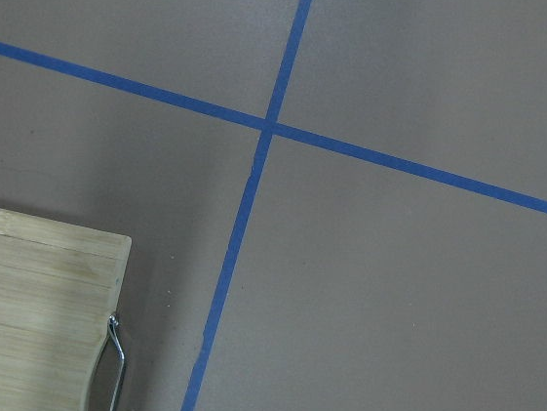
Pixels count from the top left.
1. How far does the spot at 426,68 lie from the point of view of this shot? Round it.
16 inches
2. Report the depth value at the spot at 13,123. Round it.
15 inches
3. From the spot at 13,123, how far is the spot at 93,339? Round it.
7 inches
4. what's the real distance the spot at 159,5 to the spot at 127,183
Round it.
6 inches
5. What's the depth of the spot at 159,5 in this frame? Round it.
15 inches
